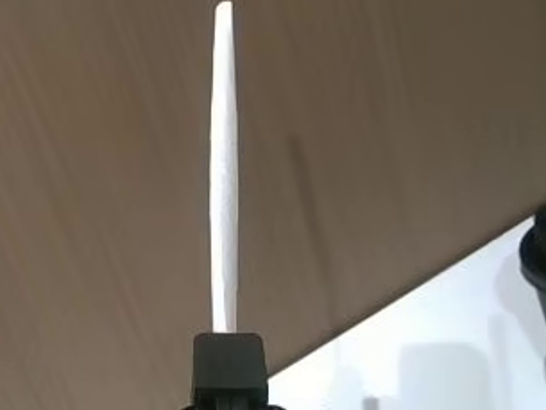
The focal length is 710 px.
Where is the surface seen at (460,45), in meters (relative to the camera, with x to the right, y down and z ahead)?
(0.139, -0.119, 0.540)

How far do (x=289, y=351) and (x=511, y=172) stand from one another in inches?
9.45

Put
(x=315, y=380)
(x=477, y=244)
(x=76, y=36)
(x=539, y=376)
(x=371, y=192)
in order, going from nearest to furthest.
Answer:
1. (x=76, y=36)
2. (x=539, y=376)
3. (x=315, y=380)
4. (x=371, y=192)
5. (x=477, y=244)

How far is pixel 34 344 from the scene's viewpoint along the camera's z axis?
15.93 inches

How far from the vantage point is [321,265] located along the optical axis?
0.508m

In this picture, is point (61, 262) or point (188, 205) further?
point (188, 205)

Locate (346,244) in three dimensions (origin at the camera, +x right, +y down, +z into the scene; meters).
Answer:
(0.052, 0.028, 0.516)

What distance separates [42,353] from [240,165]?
17.0cm

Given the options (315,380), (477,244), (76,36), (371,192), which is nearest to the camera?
(76,36)

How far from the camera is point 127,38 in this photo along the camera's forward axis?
401 millimetres

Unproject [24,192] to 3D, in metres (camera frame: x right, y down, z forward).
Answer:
(-0.140, -0.007, 0.385)

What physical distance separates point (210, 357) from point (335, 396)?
1.022ft

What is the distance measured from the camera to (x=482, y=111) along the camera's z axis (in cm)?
56.4

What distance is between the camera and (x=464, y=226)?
0.576 metres

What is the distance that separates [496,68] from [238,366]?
0.462 meters

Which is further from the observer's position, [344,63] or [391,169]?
[391,169]

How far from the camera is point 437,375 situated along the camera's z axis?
45.4 cm

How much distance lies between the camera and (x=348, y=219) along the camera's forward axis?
513mm

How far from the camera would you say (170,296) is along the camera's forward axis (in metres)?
0.448

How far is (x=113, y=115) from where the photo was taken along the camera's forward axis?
405mm

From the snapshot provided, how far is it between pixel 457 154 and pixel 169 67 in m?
0.251

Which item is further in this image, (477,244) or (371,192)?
(477,244)

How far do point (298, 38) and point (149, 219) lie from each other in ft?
0.500
